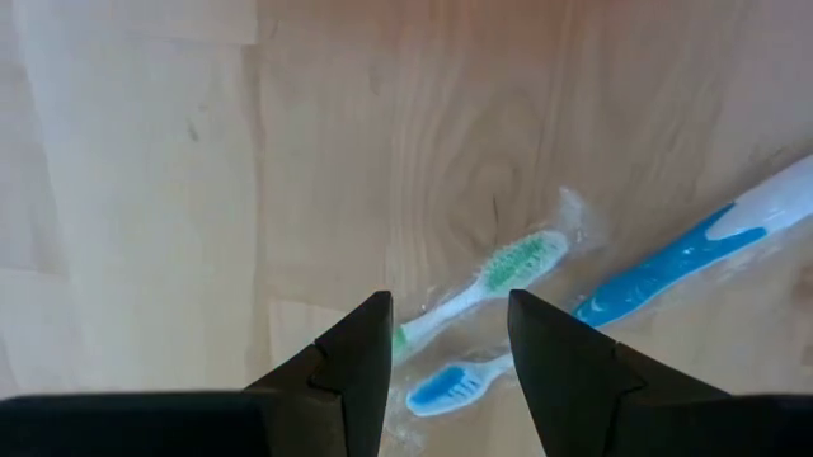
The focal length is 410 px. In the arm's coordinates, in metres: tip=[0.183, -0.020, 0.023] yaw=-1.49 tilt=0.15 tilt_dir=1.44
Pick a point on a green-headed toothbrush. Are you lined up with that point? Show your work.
Green-headed toothbrush: at (489, 282)
Going straight down, the gripper lands at: (453, 255)
Error right in the picture ~ 0.012 m
Error up in the picture ~ -0.008 m
Picture right, in the arm's axes = (cos(yaw), sin(yaw)) = (cos(-1.49), sin(-1.49)) = (0.081, -0.997)
Picture up, in the arm's axes = (-sin(yaw), cos(yaw)) = (0.997, 0.081)
Move = error right * picture right + error up * picture up = 0.012 * (0.081, -0.997) + (-0.008) * (0.997, 0.081) = (-0.007, -0.013) m
New position = tip + move = (0.183, -0.020) + (-0.007, -0.013) = (0.176, -0.033) m
Distance to move = sqrt((-0.007)**2 + (-0.013)**2) = 0.015 m
Lined up (within 0.02 m)? 0.015 < 0.02, so yes
